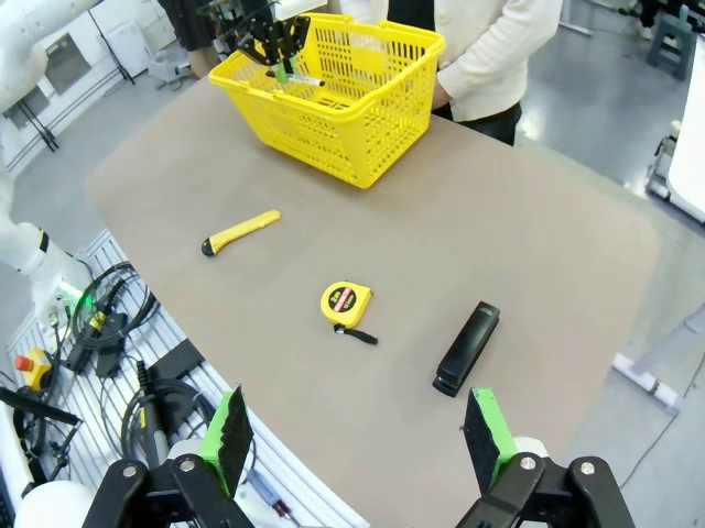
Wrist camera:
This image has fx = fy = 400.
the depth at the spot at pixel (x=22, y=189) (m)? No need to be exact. 2.89
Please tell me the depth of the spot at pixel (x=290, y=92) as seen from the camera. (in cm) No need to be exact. 76
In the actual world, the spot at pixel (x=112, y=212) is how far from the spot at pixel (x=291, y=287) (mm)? 516
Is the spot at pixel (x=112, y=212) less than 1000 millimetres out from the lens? Yes
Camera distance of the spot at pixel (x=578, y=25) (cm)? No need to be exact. 246
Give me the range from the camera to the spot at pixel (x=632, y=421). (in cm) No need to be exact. 113
